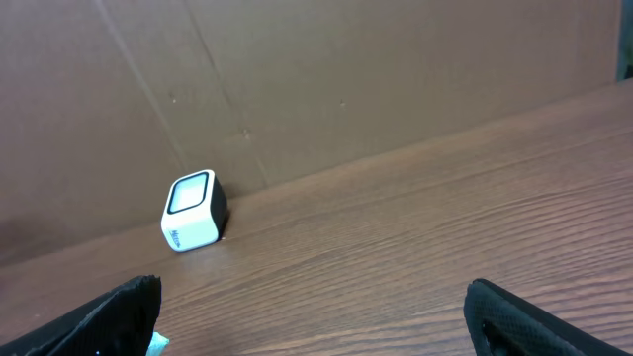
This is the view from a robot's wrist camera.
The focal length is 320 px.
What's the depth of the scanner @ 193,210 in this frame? Around 51.5 centimetres
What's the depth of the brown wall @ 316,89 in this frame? Around 57.3 centimetres
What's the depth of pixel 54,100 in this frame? Around 59.6 centimetres
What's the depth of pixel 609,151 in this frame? Around 40.0 centimetres
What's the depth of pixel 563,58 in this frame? Around 54.2 centimetres
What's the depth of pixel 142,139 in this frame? Around 62.4 centimetres
